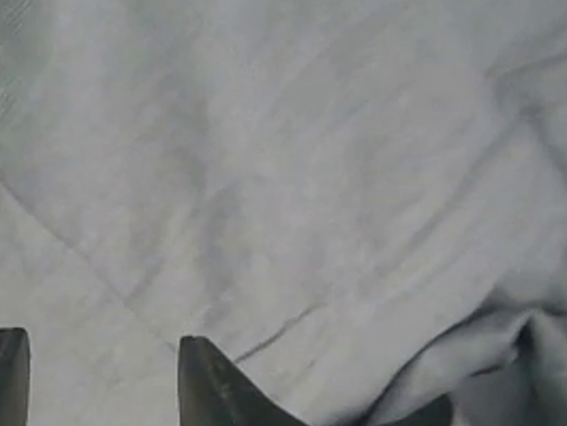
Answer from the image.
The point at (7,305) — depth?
0.221m
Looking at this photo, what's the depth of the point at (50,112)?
0.193m
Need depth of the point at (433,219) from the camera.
0.351m
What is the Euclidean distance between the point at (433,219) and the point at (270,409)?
0.255m
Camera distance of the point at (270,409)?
0.104m
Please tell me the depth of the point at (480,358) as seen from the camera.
0.443m
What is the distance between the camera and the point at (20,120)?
0.189m
